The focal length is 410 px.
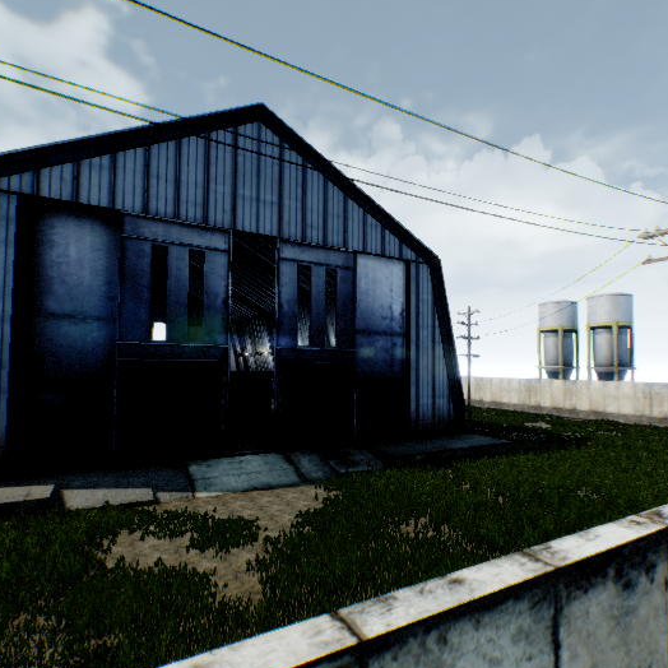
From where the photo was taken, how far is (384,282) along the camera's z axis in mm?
23710

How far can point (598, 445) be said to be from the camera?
24.6m

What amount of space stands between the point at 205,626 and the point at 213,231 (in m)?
15.7

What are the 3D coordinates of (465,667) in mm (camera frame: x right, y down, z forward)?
(575, 1453, 1734)

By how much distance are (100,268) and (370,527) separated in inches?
580

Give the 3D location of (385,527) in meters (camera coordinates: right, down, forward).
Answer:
(1.48, 5.55, 11.55)

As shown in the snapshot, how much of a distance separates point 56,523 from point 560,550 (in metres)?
13.3

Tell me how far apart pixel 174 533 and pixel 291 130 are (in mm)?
18788

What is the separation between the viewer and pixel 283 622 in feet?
23.0

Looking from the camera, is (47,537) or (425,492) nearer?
(47,537)

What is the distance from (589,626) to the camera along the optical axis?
219 centimetres

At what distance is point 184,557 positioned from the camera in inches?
395

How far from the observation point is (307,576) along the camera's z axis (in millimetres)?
8851

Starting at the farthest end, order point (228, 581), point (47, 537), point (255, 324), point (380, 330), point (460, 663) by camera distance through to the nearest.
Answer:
point (255, 324) > point (380, 330) > point (47, 537) > point (228, 581) > point (460, 663)

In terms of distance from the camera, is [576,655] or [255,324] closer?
[576,655]

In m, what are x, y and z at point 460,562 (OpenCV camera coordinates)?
(2.96, 5.36, 9.40)

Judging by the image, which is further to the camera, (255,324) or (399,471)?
(255,324)

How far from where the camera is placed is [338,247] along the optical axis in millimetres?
22257

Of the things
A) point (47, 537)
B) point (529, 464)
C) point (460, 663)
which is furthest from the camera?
point (529, 464)

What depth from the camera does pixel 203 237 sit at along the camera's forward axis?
18.7 m

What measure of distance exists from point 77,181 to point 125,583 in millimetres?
15122

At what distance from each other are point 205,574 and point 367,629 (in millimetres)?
9082

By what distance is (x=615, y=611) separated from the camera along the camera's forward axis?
2.31 metres
